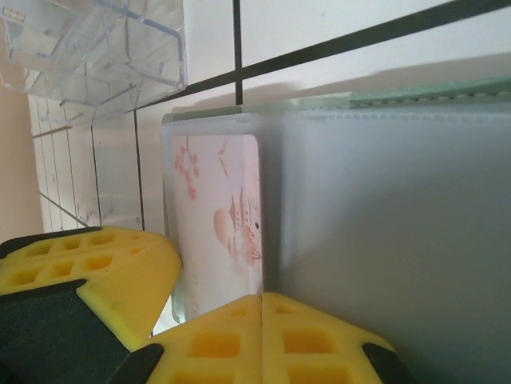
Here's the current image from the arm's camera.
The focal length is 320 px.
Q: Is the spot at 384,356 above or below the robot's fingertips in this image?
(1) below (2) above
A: (1)
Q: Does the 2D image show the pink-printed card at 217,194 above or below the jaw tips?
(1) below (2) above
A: (2)
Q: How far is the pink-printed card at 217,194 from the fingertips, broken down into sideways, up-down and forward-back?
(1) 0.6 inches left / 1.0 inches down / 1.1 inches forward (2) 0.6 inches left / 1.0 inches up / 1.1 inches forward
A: (2)
